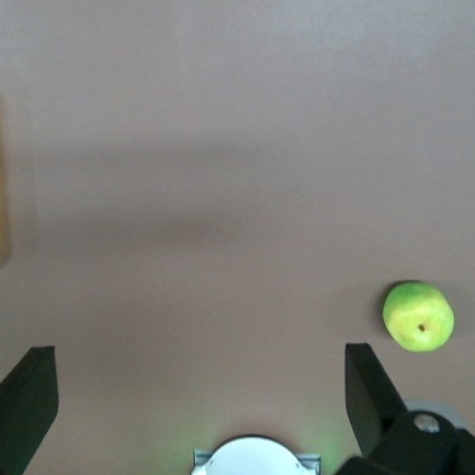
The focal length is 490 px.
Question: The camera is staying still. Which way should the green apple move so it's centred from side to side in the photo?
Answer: Left.

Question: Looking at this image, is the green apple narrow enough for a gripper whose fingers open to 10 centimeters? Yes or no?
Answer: Yes.

